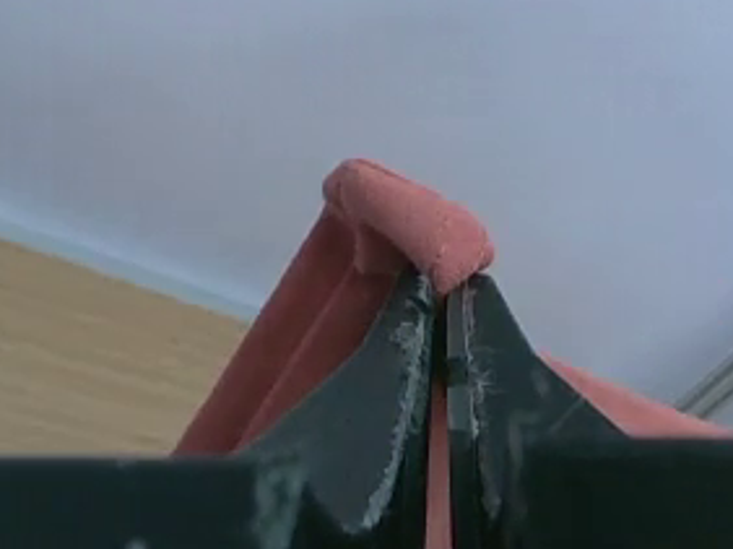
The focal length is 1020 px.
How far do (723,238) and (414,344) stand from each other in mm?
996

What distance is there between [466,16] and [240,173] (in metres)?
0.237

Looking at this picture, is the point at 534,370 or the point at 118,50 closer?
the point at 534,370

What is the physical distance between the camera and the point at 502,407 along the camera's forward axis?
0.307 feet

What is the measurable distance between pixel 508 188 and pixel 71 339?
399 mm

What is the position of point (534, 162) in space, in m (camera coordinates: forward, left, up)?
(0.927, -0.155, 0.103)

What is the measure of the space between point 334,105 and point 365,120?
0.032 m

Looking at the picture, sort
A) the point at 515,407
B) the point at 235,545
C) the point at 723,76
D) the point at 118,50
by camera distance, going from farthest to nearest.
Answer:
the point at 723,76 > the point at 118,50 > the point at 515,407 > the point at 235,545

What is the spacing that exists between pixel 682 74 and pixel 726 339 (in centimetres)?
40.4

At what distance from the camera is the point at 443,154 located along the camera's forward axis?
904 mm

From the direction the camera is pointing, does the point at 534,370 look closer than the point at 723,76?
Yes

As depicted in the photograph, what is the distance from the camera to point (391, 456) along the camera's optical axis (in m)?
0.083

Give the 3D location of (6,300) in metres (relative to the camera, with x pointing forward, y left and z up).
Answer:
(0.820, 0.275, -0.018)

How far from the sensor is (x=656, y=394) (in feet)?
3.983

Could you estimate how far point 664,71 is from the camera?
2.865ft

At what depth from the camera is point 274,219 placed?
36.68 inches

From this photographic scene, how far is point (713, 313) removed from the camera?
44.18 inches

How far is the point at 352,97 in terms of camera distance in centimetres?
84.8

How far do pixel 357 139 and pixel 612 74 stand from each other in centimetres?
23.0

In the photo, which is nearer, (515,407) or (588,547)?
(588,547)

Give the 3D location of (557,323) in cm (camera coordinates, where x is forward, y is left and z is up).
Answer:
(109.0, -20.5, -5.2)

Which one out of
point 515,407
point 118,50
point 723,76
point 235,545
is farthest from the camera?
point 723,76

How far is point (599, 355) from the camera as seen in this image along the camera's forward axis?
3.748 ft
